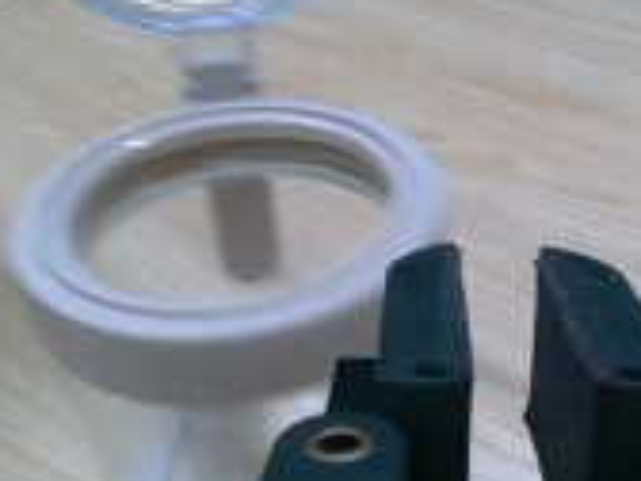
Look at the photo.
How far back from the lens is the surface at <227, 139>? 18.7 cm
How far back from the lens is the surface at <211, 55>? 19.5 cm
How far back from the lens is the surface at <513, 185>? 32.3 cm
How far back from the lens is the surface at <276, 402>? 14.2 cm
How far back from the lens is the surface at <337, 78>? 41.4 cm
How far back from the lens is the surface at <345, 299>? 13.4 cm
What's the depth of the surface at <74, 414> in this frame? 24.7 cm
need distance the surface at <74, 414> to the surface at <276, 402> 12.4 cm
